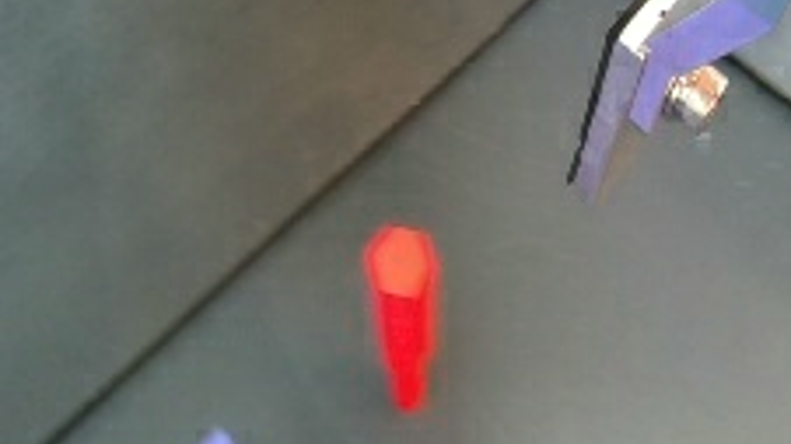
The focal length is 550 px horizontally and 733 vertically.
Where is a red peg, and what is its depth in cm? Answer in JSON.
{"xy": [404, 267], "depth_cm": 19.2}
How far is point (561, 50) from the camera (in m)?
0.386
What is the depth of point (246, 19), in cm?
29.3
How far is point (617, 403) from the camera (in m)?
0.271
